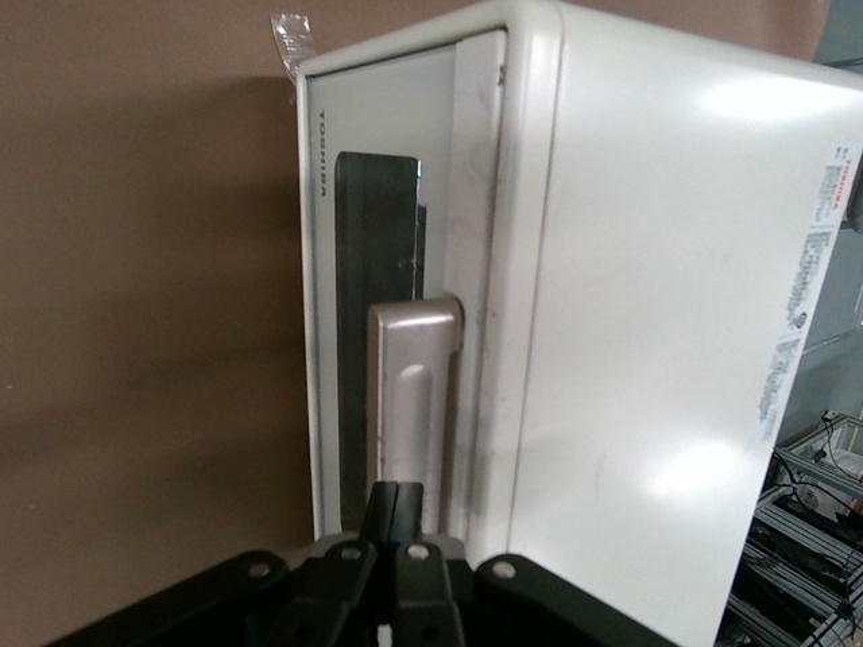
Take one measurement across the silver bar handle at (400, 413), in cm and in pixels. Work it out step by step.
True size ≈ 2.5 cm
Edge pixels: (368, 413), (445, 414)
Apparent size = √((445 − 368)² + (414 − 413)²) = 77 px
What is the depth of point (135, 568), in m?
0.322
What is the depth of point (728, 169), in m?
0.179
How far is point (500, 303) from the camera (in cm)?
14.5
